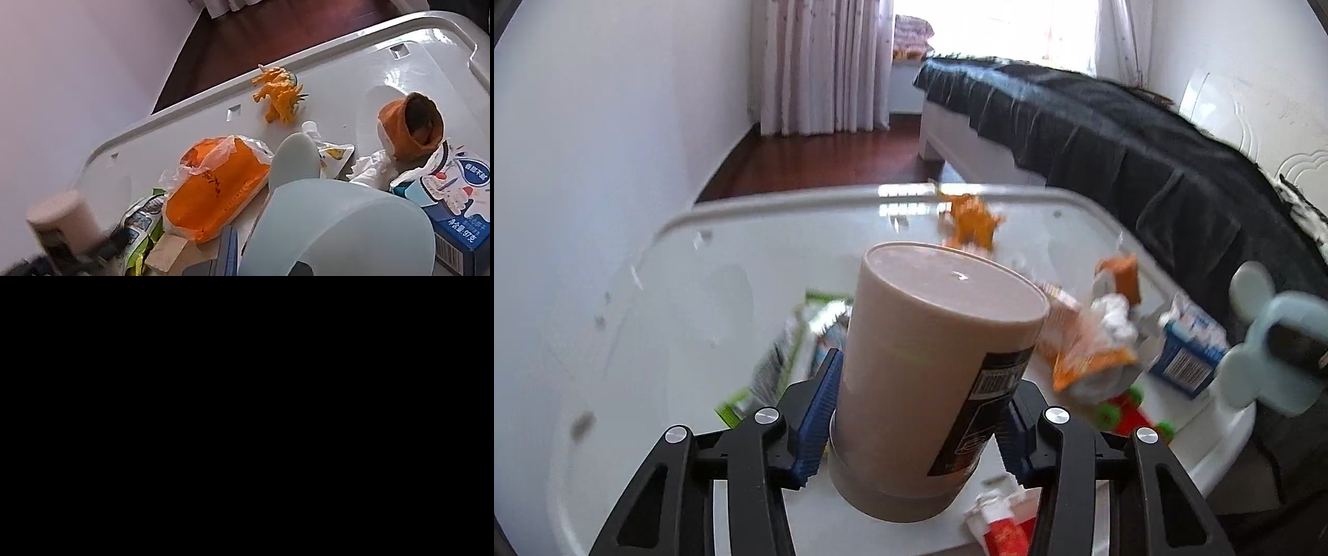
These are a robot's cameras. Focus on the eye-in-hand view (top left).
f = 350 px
Query: What's the 3D distance the orange bag at pixel (215, 188) to the tipped orange cup at pixel (411, 126)? A rough figure will do.
Result: 18cm.
Query: How far is the toy dinosaur at pixel (281, 97) from me, looking through this camera? A rough figure will do.
Result: 38cm.
Query: What's the distance from my viewpoint to the tipped orange cup at pixel (411, 126)? A rough figure will do.
Result: 26cm.
Query: What is the length of the orange bag at pixel (215, 188) at its widest or tallest, whichever is longer? A rough figure will do.
Result: 11cm.
Query: Which is nearer to us in this shot, the blue carton at pixel (472, 217) or the orange bag at pixel (215, 188)?
Result: The blue carton.
Query: In this image, is the orange bag at pixel (215, 188) narrower than 4.2cm? Return a boolean.
Result: False
